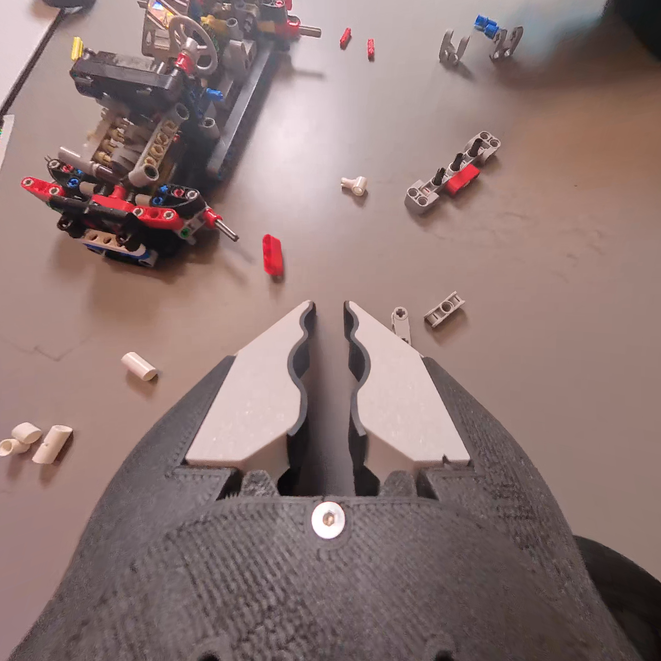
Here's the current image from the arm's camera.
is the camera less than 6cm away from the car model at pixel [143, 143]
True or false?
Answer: False.
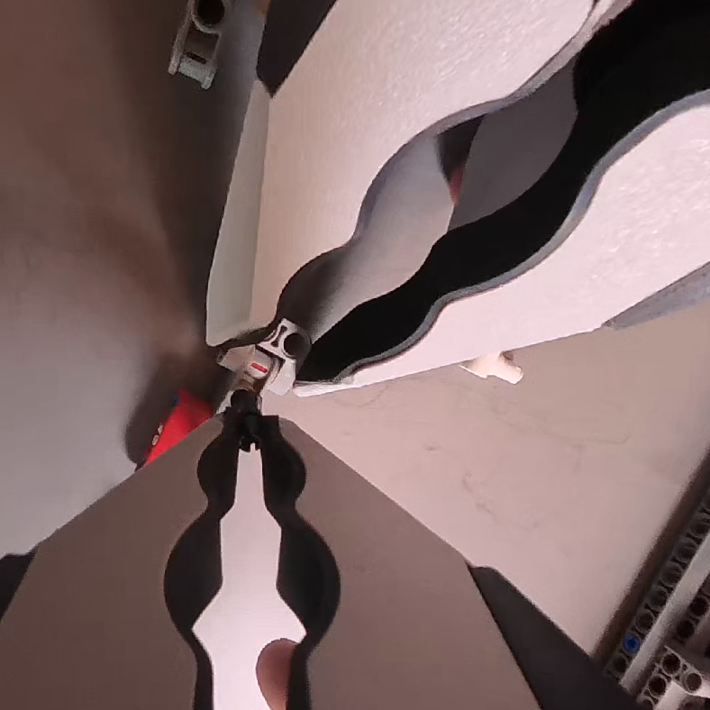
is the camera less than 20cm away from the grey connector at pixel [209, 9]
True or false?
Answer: True.
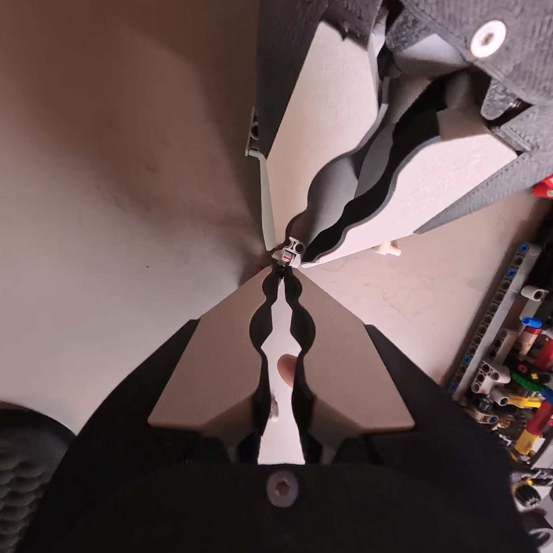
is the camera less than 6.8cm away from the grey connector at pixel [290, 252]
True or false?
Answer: False.
